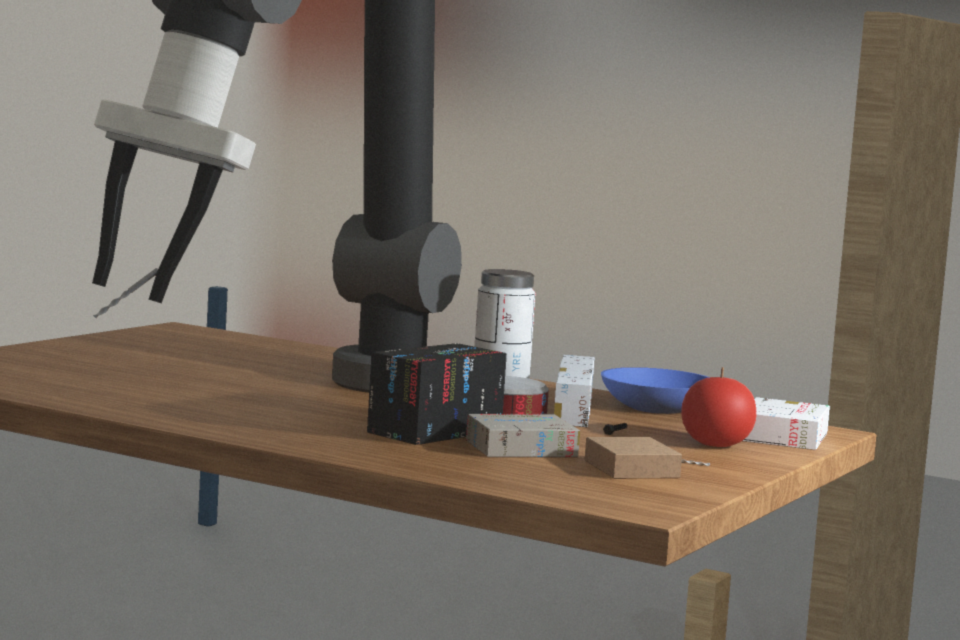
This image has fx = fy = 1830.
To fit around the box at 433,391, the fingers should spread 0.13 m.
